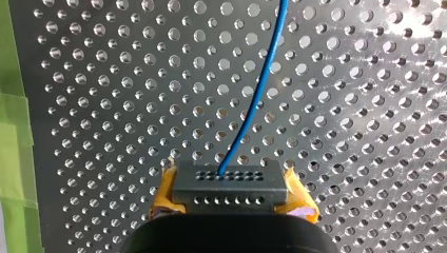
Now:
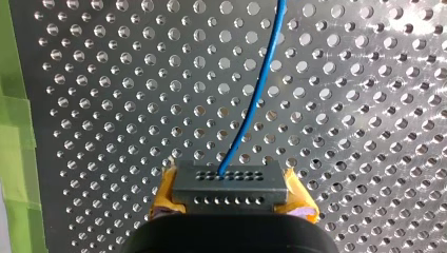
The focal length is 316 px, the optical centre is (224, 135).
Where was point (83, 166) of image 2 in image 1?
[81, 164]
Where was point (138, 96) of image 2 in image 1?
[137, 96]
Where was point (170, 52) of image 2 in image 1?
[170, 52]
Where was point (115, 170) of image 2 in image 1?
[113, 169]
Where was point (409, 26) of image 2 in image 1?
[408, 31]
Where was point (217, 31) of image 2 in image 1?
[217, 32]
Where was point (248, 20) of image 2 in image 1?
[248, 22]
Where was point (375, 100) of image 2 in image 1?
[374, 104]
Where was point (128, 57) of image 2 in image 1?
[127, 56]
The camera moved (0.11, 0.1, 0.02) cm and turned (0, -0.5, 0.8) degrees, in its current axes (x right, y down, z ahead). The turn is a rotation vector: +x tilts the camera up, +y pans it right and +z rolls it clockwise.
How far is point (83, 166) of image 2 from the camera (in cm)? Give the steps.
In image 1: (81, 164)
Lens distortion: small
With the camera's turn undone = (81, 164) rotated by (0, 0.5, -0.8) degrees = (85, 166)
Shift in x = 85 - 83 = 2 px, too small to triangulate
Estimated depth ~ 29.6 cm
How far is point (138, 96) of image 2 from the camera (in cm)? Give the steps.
In image 1: (137, 96)
Lens distortion: small
With the camera's turn undone = (137, 96) rotated by (0, 0.5, -0.8) degrees = (139, 97)
Shift in x = 139 - 138 = 1 px, too small to triangulate
Estimated depth ~ 26.8 cm
